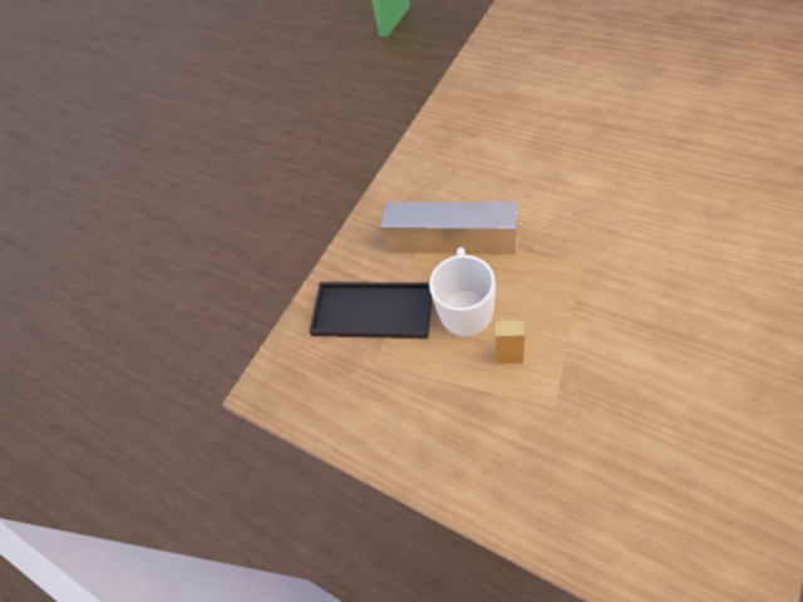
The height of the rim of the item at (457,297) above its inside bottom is 3.3 in.
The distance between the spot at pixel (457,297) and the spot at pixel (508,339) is 5.9 in.
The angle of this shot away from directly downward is 32°.
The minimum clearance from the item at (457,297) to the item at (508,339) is 1.2 in.
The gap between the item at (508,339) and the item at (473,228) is 6.3 in.
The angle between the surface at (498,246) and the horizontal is 90°.
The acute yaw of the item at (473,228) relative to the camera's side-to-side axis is 8°.
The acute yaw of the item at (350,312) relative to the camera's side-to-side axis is 6°.
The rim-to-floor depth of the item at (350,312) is 0.4 in.
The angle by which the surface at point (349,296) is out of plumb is 90°.
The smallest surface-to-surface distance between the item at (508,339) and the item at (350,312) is 3.9 in.
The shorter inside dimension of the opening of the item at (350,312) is 3.1 in.
